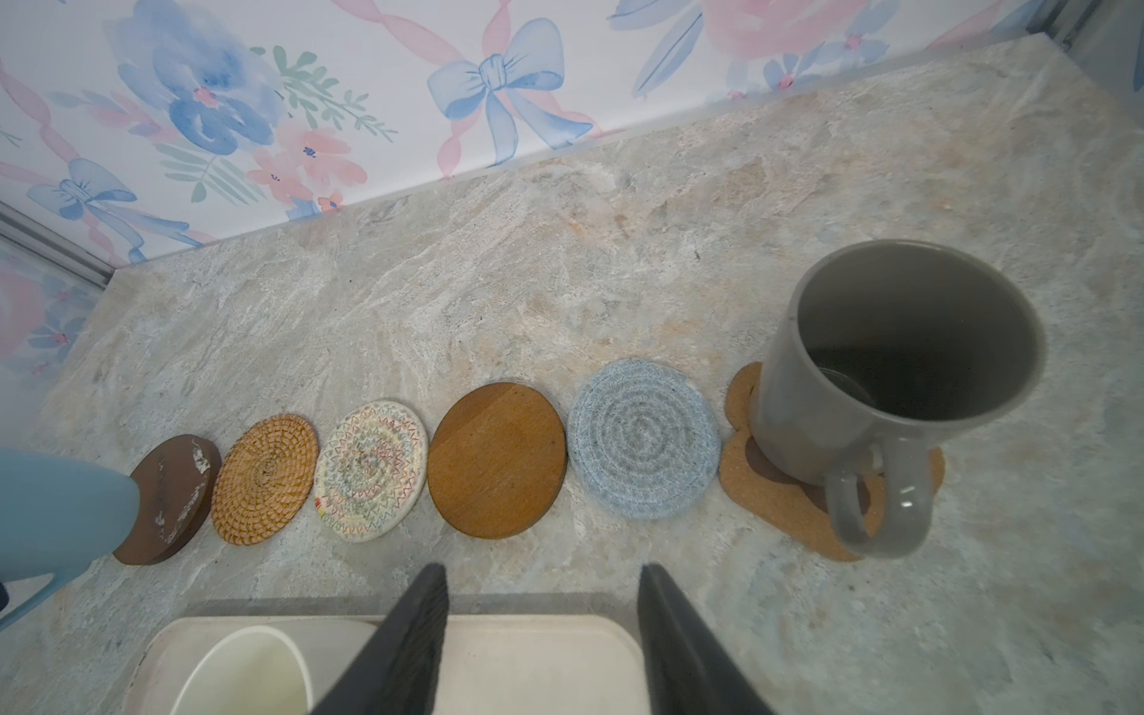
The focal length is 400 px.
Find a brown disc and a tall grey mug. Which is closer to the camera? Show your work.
Brown disc: at (498, 455), depth: about 29.7 cm
Tall grey mug: at (907, 351), depth: about 20.3 cm
Comparison: 20.3 < 29.7
Closer to the camera: tall grey mug
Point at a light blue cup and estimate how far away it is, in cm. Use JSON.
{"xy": [69, 504], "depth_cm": 27.3}
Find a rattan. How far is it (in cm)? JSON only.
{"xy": [264, 482], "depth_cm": 35.1}
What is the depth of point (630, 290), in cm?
34.0
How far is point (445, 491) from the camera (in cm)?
29.6
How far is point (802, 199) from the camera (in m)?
0.33
